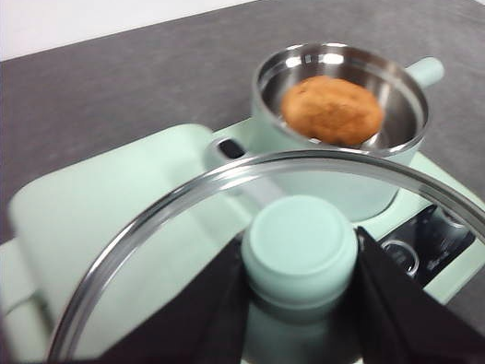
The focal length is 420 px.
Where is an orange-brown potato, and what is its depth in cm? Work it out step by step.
Position in the image: (335, 111)
Edges: (284, 95), (380, 125)
Size in pixels = sqrt((380 - 284)^2 + (125 - 95)^2) = 101 px
Physical size: about 8.9 cm
Depth = focal length * physical size / size in pixels = 420 * 8.9 / 101 = 37.0 cm
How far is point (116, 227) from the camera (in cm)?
30.2
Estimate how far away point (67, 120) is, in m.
0.494
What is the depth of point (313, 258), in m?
0.100
